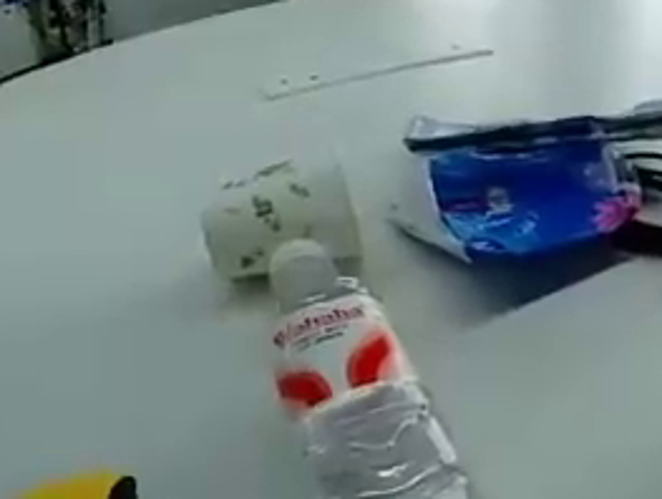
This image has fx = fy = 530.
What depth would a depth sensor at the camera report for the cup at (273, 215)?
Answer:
Measured from the camera, the cup at (273, 215) is 11 inches away.
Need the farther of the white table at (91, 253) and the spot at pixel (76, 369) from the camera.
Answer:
Of the two, the white table at (91, 253) and the spot at pixel (76, 369), the farther is the white table at (91, 253).
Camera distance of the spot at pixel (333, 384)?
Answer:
The spot at pixel (333, 384) has a depth from the camera of 7 inches.
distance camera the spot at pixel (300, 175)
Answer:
Seen from the camera, the spot at pixel (300, 175) lies at a depth of 11 inches.
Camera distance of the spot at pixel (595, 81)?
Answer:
The camera is separated from the spot at pixel (595, 81) by 20 inches.
